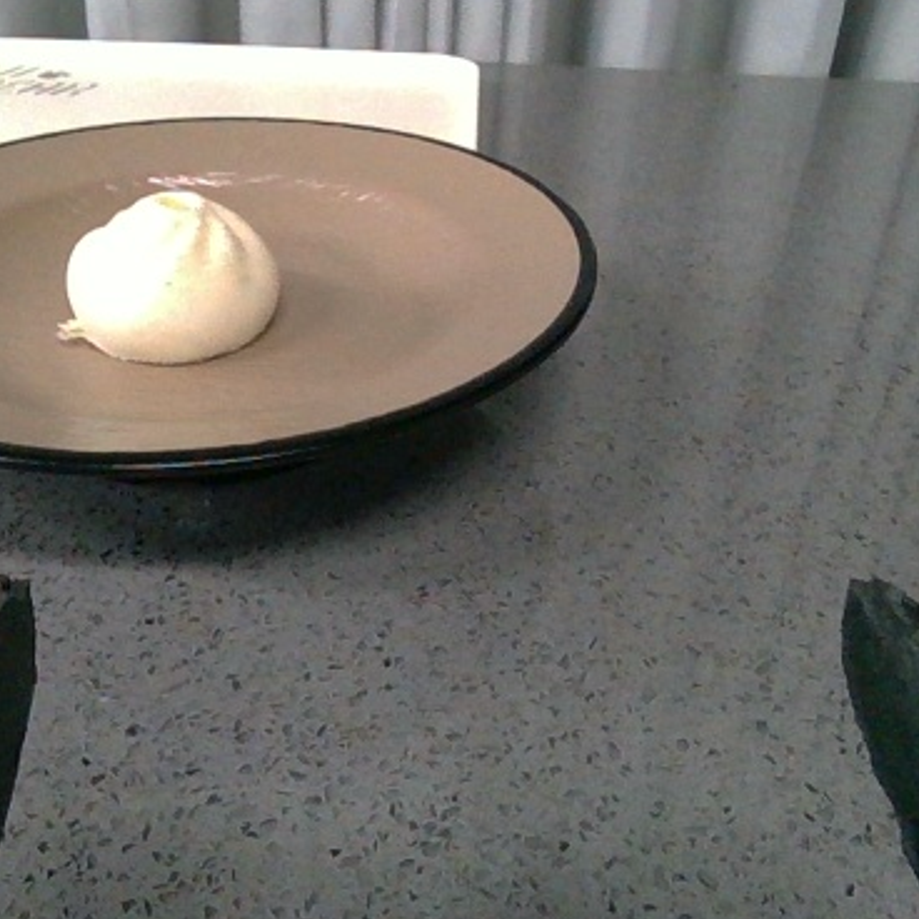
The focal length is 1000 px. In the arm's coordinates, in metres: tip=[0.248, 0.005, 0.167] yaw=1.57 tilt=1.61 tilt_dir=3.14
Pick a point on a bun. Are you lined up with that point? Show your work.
Bun: at (176, 278)
Where the gripper would land if lowered vertically: below the image
Gap right in the image: about -0.051 m
Gap up in the image: about 0.168 m
Image right, in the arm's axes = (cos(yaw), sin(yaw)) = (cos(1.57), sin(1.57)) = (0.001, 1.000)
Image up, in the arm's axes = (-sin(yaw), cos(yaw)) = (-1.000, 0.001)
Move = gap right * image right + gap up * image up = -0.051 * (0.001, 1.000) + 0.168 * (-1.000, 0.001) = (-0.168, -0.051) m
Target = tip + move = (0.248, 0.005) + (-0.168, -0.051) = (0.080, -0.046) m
Distance to move = sqrt((-0.168)^2 + (-0.051)^2) = 0.176 m
Lined up (within 0.02 m)? 0.176 >= 0.02, so no
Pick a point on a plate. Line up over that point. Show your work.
Plate: at (358, 245)
Where the gripper would land if lowered vertically: below the image
Gap right in the image: about -0.002 m
Gap up in the image: about 0.234 m
Image right, in the arm's axes = (cos(yaw), sin(yaw)) = (cos(1.57), sin(1.57)) = (0.001, 1.000)
Image up, in the arm's axes = (-sin(yaw), cos(yaw)) = (-1.000, 0.001)
Move = gap right * image right + gap up * image up = -0.002 * (0.001, 1.000) + 0.234 * (-1.000, 0.001) = (-0.234, -0.002) m
Target = tip + move = (0.248, 0.005) + (-0.234, -0.002) = (0.014, 0.003) m
Distance to move = sqrt((-0.234)^2 + (-0.002)^2) = 0.234 m
Lined up before moving (within 0.02 m)? 0.234 >= 0.02, so no
